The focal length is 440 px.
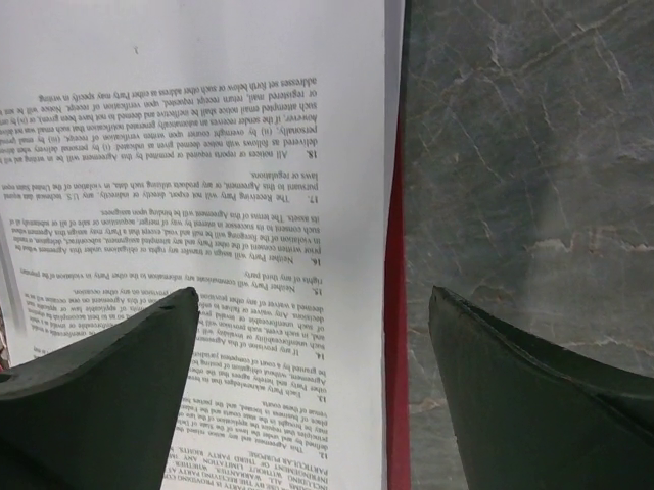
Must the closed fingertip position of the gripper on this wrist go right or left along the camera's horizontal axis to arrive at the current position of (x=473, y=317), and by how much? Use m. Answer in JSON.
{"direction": "right", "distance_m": 0.042}

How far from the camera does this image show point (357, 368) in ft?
0.616

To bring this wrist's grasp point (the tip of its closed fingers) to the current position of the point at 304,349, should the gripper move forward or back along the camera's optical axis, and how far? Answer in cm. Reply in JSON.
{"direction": "forward", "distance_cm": 4.4}

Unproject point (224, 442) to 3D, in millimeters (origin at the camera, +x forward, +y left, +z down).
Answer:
(217, 51, 99)

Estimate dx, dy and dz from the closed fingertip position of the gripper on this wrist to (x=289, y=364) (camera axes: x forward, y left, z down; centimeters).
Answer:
(4.8, 1.2, 3.6)

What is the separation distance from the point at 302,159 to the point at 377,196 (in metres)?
0.033

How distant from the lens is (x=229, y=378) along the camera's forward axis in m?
0.208

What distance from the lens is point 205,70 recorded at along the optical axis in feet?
0.587

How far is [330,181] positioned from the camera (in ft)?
0.576

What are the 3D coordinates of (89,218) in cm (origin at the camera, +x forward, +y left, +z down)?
(20.5, 11.2, -1.2)

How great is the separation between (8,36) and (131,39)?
0.064 meters

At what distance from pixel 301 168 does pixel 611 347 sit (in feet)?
0.449

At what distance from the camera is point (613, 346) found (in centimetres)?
16.8

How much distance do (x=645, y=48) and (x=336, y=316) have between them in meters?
0.142

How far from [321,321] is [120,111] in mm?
127

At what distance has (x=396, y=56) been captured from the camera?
0.162 meters

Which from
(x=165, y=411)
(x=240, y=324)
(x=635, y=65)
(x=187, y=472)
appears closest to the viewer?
(x=165, y=411)

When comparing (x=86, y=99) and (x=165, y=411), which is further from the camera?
(x=86, y=99)

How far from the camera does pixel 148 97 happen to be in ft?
0.613

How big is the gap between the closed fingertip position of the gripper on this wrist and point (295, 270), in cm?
3.9

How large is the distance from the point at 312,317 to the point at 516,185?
9.6 cm

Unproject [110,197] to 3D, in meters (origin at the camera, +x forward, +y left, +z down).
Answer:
(0.200, 0.100, -0.022)

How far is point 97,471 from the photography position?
0.081 meters

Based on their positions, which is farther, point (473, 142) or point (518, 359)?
point (473, 142)

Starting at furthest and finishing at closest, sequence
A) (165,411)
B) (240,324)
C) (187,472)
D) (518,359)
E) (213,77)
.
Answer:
(187,472), (240,324), (213,77), (165,411), (518,359)

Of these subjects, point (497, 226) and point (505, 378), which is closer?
point (505, 378)

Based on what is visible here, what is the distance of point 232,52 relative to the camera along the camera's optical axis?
0.175 meters
